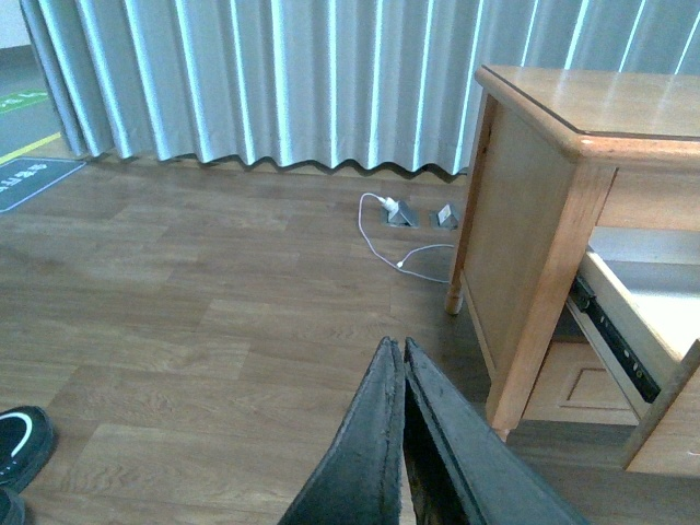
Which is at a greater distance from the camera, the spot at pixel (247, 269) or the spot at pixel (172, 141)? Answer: The spot at pixel (172, 141)
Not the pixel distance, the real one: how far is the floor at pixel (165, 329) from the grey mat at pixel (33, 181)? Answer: 3.6 ft
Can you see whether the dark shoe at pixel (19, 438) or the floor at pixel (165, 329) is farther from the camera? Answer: The floor
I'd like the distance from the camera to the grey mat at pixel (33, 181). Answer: 5.2 ft
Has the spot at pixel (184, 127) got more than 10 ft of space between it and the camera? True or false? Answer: False
